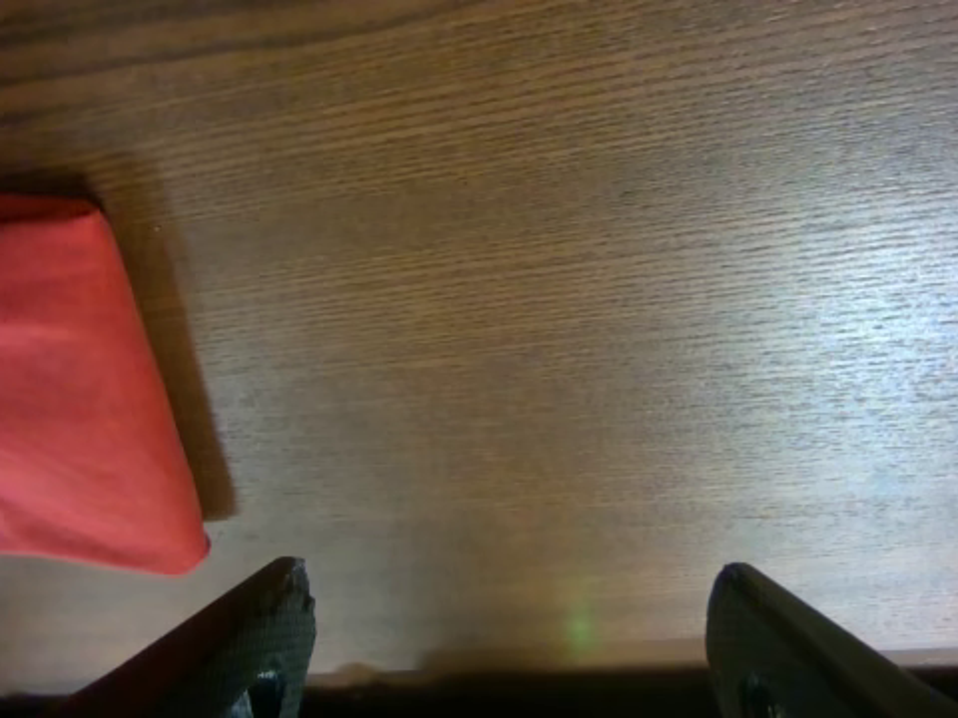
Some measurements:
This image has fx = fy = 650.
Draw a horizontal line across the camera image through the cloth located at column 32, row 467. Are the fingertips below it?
Yes.

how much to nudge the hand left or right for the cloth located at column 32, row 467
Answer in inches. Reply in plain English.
It comes to 6.9 inches to the left.

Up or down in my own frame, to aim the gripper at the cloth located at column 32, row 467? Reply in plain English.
Move the gripper down.

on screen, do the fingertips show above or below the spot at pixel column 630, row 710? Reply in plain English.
The fingertips appear above the spot at pixel column 630, row 710 in the frame.

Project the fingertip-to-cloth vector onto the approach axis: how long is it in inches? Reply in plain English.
It's 4.9 inches.

